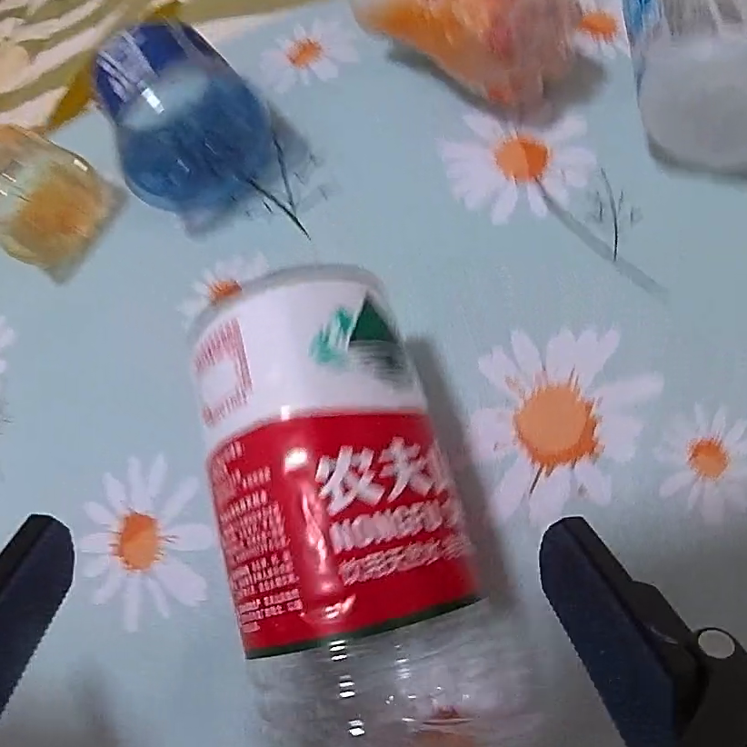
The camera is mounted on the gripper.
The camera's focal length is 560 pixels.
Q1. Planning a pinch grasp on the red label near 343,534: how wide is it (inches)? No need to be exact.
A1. The breadth of the red label near 343,534 is about 2 inches.

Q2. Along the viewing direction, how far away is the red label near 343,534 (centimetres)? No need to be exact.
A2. The red label near 343,534 appears at a camera distance of 12 centimetres.

